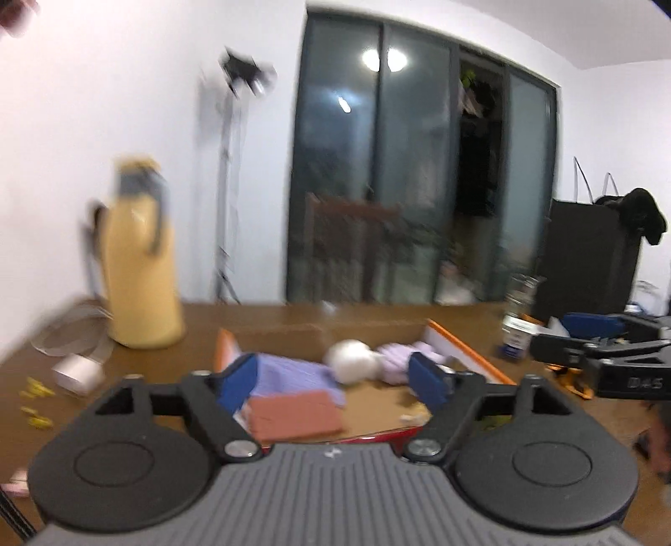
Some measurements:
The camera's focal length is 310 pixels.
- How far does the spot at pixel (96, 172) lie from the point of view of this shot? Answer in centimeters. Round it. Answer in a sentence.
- From the lens, the spot at pixel (96, 172) is about 66 centimeters away.
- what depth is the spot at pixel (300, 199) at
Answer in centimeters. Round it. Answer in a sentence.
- The z-distance from the camera to the spot at pixel (300, 199) is 205 centimeters.
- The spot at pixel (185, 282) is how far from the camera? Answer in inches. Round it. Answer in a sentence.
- The distance from the camera to the spot at pixel (185, 282) is 68 inches.
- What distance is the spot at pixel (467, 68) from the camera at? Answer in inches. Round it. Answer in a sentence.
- Looking through the camera, the spot at pixel (467, 68) is about 79 inches away.
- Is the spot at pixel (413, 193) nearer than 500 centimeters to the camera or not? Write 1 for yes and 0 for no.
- 1
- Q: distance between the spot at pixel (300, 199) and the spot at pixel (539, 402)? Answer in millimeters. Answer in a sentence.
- The distance of the spot at pixel (300, 199) from the spot at pixel (539, 402) is about 2076 millimeters.
